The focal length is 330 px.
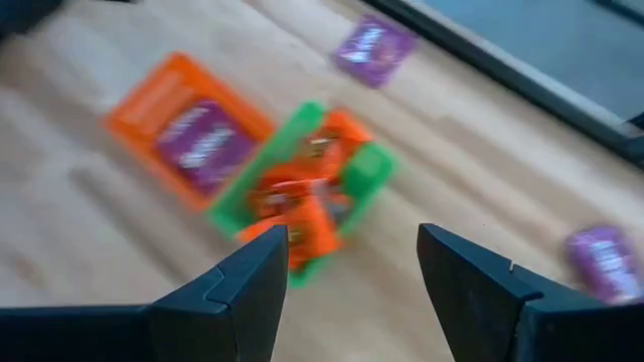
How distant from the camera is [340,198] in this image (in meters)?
0.315

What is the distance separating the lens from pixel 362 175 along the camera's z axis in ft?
1.189

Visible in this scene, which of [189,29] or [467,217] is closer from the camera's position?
[467,217]

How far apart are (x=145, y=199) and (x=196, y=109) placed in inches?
4.69

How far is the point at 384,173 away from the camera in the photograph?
312 millimetres

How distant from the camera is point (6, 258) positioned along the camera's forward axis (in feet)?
1.180

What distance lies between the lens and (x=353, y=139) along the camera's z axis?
311 millimetres

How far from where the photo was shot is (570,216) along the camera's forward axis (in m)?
0.345

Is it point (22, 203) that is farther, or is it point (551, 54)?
point (551, 54)

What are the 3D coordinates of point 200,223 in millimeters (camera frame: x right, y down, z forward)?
(-143, 45, 361)

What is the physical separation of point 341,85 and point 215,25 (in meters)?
0.192

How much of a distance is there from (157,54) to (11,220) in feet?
0.848

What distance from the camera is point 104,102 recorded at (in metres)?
0.409

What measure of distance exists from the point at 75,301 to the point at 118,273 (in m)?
0.051

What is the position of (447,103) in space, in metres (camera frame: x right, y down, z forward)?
(0.139, -0.094, 0.387)

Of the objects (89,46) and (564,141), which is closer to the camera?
(564,141)

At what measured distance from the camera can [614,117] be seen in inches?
14.20

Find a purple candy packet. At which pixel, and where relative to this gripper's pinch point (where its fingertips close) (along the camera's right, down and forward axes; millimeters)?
[201, 136], offset (-153, -70, 254)
